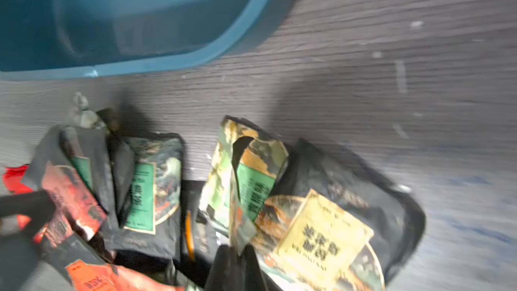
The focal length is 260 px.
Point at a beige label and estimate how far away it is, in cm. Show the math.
Pixel: (327, 237)
Endpoints: (299, 276), (343, 210)
Apparent size = √((343 - 299)² + (276 - 210)²) = 79 px
Actual size ≈ 4.8 cm
Distance from the camera = focal length × actual size / apparent size = 260 × 4.8 / 79 = 15.8 cm
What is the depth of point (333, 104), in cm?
15.1
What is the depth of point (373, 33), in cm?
13.8
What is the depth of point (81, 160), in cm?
20.2
